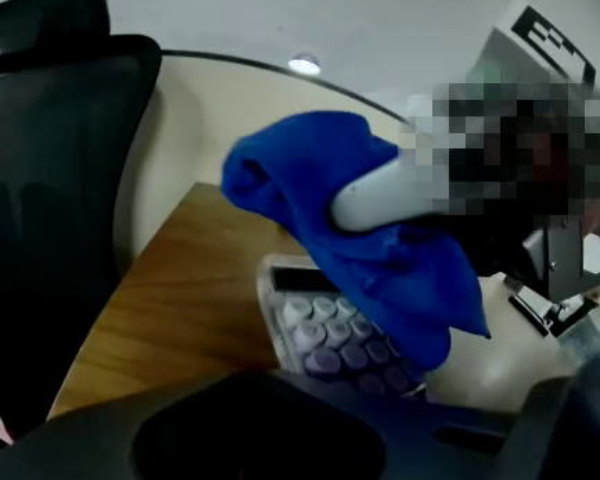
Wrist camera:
Between the surface at [207, 122] and the surface at [367, 144], the lens is nearest to the surface at [367, 144].
In camera coordinates, the blue cloth located at [372, 278] has a depth of 101 mm.
The range from the camera to the surface at [245, 366] is 109 mm.
Between the surface at [172, 183] and the surface at [203, 85], the one more in the foreground is the surface at [203, 85].
The surface at [180, 337] is at a depth of 107 mm.
Measured point to point, the blue cloth located at [372, 278] and the surface at [245, 366] are 88 mm apart.
